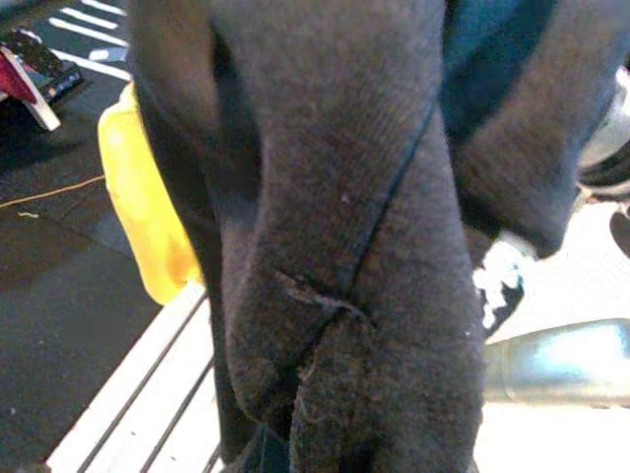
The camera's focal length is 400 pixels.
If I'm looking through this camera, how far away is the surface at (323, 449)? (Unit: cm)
approximately 6.5 cm
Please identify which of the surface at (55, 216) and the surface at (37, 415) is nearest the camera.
the surface at (37, 415)
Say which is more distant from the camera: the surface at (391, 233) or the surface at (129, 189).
the surface at (129, 189)
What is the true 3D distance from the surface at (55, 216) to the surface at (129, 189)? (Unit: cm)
approximately 70.4 cm
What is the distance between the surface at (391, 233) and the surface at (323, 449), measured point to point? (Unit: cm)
approximately 3.7 cm
